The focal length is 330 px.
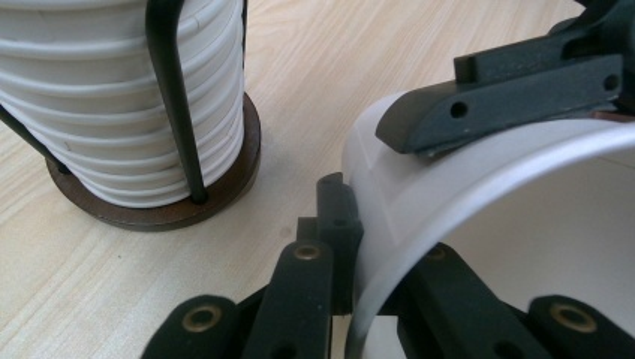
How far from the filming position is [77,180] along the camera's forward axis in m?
0.155

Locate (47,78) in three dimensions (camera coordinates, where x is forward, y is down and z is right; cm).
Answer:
(8.3, -2.6, -7.0)

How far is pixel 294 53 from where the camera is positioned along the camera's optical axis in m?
0.235

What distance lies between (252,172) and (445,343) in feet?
0.475

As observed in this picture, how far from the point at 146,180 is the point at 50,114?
0.146 ft

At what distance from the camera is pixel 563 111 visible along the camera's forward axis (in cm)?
7.5

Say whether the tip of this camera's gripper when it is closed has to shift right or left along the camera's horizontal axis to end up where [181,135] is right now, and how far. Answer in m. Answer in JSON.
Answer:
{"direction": "left", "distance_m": 0.056}

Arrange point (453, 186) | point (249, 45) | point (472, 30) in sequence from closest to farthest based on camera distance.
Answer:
point (453, 186) → point (249, 45) → point (472, 30)

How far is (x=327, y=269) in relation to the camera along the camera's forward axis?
0.066 m

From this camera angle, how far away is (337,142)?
0.682ft

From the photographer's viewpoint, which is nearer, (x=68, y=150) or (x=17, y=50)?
(x=17, y=50)

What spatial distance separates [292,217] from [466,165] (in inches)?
4.97

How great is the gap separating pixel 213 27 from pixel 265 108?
111 millimetres

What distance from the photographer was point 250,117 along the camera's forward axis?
0.624ft

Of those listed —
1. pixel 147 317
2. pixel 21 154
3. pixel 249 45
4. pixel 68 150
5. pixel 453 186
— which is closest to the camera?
pixel 453 186

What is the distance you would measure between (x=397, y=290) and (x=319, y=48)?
0.691ft

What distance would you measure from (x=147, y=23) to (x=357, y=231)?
68 mm

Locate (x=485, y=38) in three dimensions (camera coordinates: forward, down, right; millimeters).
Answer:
(286, -126, 149)

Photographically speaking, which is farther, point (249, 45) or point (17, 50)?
point (249, 45)

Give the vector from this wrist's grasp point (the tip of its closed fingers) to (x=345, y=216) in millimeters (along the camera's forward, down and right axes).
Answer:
(-31, 2, -3)

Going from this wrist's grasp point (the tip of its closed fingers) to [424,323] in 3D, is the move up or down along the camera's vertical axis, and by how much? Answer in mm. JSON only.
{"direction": "down", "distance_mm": 19}

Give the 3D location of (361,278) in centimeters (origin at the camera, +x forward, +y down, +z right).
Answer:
(7.5, 2.3, 1.0)

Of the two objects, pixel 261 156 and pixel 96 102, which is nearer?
pixel 96 102

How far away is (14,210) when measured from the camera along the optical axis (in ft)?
0.511

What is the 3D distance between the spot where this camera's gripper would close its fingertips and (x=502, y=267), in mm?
74

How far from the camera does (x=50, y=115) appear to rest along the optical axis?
3.77 inches

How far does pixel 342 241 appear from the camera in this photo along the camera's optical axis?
78 millimetres
